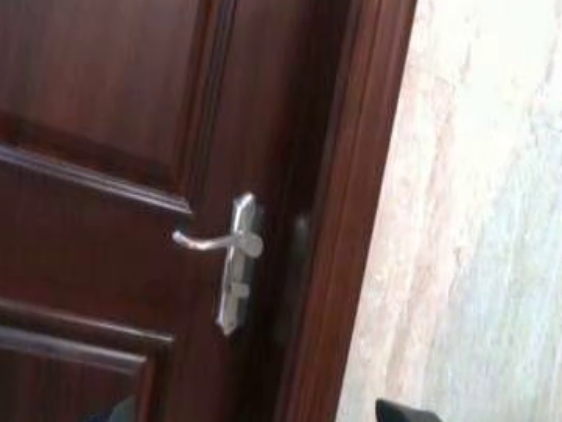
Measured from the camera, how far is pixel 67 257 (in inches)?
23.93

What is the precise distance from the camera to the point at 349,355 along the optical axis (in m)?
0.656

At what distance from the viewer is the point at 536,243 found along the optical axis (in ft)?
2.475

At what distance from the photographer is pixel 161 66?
645 mm

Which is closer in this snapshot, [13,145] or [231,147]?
[13,145]

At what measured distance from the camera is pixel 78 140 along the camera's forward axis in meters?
0.611

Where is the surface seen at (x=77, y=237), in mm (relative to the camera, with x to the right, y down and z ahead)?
(-253, 24, 612)

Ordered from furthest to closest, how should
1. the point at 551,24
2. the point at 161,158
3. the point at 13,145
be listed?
1. the point at 551,24
2. the point at 161,158
3. the point at 13,145

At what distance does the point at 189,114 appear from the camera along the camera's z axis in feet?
2.165

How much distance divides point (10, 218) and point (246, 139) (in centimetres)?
30.6

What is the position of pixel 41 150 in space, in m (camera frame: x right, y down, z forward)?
(-0.290, -0.055, 0.596)

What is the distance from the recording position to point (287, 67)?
70.5 centimetres

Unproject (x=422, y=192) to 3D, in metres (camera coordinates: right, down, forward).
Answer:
(0.180, -0.017, 0.684)

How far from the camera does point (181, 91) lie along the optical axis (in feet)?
2.150

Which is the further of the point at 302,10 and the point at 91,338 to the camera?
the point at 302,10

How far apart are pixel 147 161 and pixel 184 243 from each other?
0.097 meters

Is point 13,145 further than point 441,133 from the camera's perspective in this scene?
No

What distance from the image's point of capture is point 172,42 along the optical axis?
0.649 meters

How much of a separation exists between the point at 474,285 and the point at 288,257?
0.259 meters

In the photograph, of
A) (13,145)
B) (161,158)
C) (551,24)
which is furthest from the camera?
(551,24)

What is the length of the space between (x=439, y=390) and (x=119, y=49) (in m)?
0.537

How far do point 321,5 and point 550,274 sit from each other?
43.2 cm

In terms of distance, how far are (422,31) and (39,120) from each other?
1.579 ft
